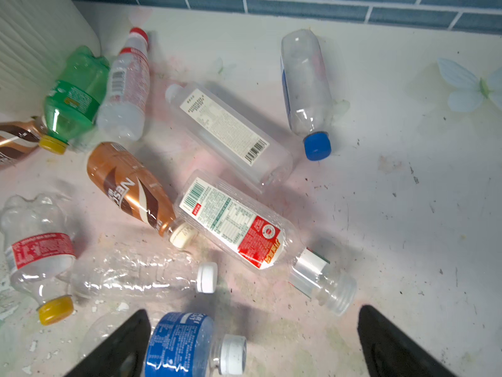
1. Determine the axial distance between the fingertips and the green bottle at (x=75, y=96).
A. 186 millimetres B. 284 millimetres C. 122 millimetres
B
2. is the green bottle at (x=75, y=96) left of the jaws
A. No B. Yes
B
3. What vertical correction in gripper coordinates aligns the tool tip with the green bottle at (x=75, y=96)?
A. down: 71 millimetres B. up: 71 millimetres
B
